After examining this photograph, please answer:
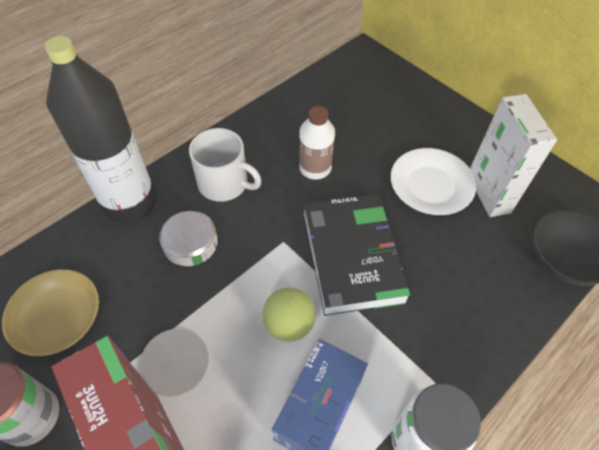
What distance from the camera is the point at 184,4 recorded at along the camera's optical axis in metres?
2.600

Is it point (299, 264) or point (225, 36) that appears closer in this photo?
point (299, 264)

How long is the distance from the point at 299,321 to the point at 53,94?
0.419m

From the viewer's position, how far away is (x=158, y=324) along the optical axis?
2.400ft

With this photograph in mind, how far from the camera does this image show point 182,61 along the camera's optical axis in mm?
2356

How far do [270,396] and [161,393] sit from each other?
0.477 feet

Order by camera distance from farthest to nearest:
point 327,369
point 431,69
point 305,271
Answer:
point 431,69, point 305,271, point 327,369

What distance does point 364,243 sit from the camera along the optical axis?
0.778 m

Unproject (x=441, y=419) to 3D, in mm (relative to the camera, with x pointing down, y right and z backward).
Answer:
(207, 151, -540)

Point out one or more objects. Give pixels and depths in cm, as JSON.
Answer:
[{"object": "mug", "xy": [221, 154], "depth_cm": 87.8}, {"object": "book", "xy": [354, 255], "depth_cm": 76.6}]

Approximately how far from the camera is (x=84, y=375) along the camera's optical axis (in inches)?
18.48

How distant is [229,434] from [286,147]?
19.46 inches

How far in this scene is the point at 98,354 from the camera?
480 millimetres

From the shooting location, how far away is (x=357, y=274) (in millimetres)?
748

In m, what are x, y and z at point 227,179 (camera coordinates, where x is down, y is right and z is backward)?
(-0.073, -0.115, -0.812)

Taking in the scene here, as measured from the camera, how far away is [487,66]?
920mm

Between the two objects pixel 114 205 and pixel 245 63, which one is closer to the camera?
pixel 114 205

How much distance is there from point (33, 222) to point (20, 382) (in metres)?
1.451
